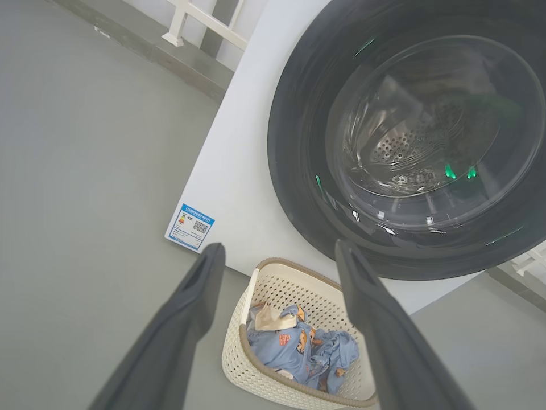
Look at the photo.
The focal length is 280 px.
Quick one: depth of pixel (224, 181), in cm? A rough figure will do.
48 centimeters.

Quick one: depth of pixel (217, 383), in cm? A rough figure will do.
47 centimeters.

Quick one: depth of pixel (333, 311), in cm? A rough figure will do.
61 centimeters.

